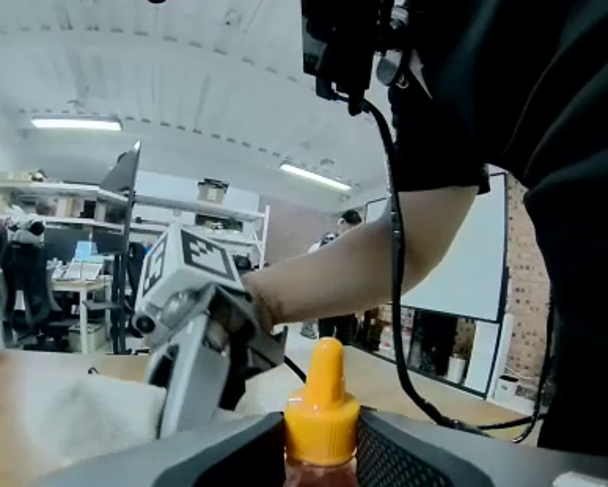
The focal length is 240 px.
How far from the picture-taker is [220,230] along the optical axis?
339.0 centimetres

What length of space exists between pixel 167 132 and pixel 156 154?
0.434 meters

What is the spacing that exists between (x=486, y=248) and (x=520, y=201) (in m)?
1.747

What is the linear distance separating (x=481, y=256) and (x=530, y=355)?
1693 mm

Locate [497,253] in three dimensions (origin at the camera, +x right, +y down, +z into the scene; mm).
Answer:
(1095, 8, 1134)

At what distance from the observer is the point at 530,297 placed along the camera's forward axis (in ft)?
6.024

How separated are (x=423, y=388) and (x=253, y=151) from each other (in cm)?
395.2

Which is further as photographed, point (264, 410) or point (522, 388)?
point (522, 388)

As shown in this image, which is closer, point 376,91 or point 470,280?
point 470,280

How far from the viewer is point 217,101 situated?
2.662 m

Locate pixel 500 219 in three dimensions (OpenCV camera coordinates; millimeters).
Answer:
(1126, -196, 1160)

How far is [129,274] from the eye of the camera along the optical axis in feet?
5.665

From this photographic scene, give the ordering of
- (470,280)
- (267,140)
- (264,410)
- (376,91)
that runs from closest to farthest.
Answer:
(264,410) < (470,280) < (376,91) < (267,140)

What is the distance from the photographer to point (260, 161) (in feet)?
12.735

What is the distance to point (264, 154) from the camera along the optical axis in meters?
3.874

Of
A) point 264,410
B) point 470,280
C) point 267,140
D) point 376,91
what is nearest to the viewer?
point 264,410

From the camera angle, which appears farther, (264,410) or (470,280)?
(470,280)

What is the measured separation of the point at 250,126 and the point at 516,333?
13.331ft

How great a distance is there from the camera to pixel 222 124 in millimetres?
3144

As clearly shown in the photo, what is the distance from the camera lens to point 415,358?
2.488 meters

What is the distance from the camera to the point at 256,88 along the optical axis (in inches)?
96.61

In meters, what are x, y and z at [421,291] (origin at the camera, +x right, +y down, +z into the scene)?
(0.812, 0.307, 1.504)

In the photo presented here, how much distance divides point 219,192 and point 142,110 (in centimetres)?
149.4
